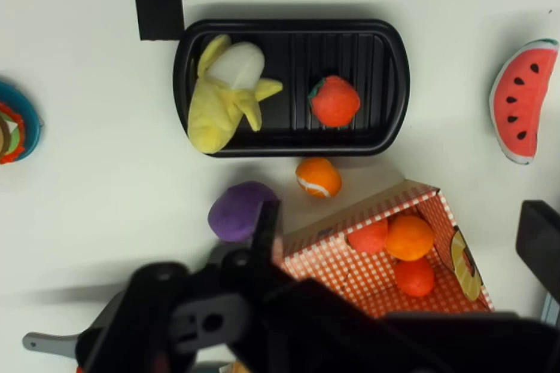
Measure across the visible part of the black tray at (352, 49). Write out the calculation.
Real span: about 15.0 cm
Edges: (291, 20), (291, 155)
Apparent span = 155 - 20 = 135 px
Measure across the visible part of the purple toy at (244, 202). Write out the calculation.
Real span: about 7.9 cm
Edges: (219, 238), (259, 182)
Apparent span = sqrt((259 - 219)^2 + (238 - 182)^2) = 69 px
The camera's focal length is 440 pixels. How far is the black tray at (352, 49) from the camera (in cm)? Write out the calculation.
Depth = focal length * real span / apparent span = 440 * 15.0 / 135 = 48.9 cm
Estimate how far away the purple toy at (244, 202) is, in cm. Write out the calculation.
Depth = focal length * real span / apparent span = 440 * 7.9 / 69 = 50.4 cm
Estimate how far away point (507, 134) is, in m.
0.485
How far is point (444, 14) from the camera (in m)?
0.484
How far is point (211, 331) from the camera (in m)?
0.115
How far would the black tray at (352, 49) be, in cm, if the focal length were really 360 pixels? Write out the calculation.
Depth = focal length * real span / apparent span = 360 * 15.0 / 135 = 40.0 cm
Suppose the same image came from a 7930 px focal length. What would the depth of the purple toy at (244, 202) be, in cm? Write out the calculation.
Depth = focal length * real span / apparent span = 7930 * 7.9 / 69 = 907.9 cm
